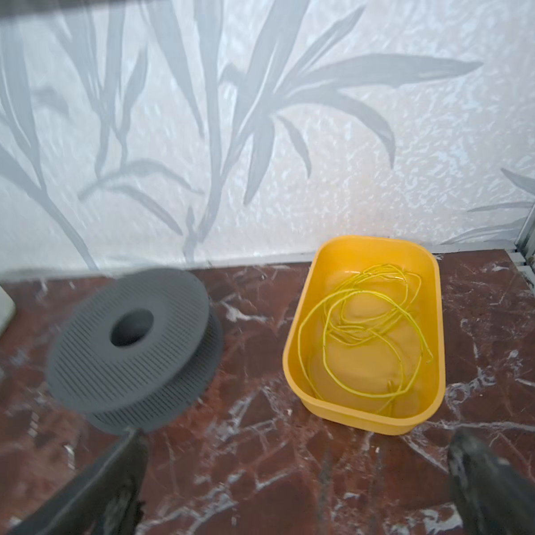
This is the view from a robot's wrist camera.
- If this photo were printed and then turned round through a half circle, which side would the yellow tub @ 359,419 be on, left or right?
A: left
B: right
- A
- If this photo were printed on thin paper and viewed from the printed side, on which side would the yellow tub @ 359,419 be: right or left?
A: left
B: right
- B
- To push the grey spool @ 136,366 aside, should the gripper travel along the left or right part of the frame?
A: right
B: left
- B
